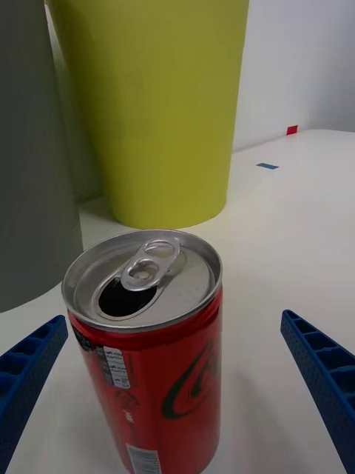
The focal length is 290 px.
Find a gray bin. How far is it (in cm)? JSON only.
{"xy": [30, 155], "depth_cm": 20.8}
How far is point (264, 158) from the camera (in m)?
0.555
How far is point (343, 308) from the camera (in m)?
0.208
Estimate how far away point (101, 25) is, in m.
0.227
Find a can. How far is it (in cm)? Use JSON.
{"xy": [149, 348], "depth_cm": 7.9}
